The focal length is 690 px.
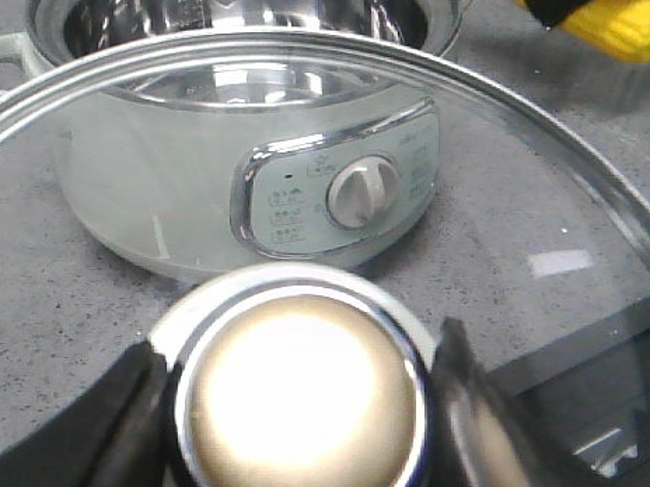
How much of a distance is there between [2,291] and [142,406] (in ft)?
1.125

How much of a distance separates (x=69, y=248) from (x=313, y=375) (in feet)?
1.172

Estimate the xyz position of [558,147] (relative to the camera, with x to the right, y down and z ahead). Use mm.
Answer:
(71, -29, 210)

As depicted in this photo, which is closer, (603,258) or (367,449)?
(367,449)

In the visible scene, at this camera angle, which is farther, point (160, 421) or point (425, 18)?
point (425, 18)

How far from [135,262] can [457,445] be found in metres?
0.315

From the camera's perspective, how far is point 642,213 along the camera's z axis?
0.198 meters

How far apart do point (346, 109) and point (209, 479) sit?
0.239 meters

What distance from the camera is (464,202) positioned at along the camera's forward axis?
47.5 centimetres

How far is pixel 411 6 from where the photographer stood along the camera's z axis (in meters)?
0.430

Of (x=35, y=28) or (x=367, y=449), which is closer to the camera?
(x=367, y=449)

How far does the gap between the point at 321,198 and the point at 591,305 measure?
18.7cm

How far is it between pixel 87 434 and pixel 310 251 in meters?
0.274

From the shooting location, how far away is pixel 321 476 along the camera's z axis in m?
0.102

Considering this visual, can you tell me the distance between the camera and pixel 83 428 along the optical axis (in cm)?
8.7

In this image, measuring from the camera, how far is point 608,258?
1.444ft

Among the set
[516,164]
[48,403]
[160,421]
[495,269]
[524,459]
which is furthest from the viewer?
[516,164]

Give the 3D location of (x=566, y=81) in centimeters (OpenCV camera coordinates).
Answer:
(20.7, -13.9, 59.8)

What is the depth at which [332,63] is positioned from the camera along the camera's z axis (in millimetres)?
222

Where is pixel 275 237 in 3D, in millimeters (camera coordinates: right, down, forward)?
(-25, -3, 345)

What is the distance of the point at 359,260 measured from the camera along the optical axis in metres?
0.395

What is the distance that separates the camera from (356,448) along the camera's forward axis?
0.342ft

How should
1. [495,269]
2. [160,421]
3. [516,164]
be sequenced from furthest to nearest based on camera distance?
1. [516,164]
2. [495,269]
3. [160,421]
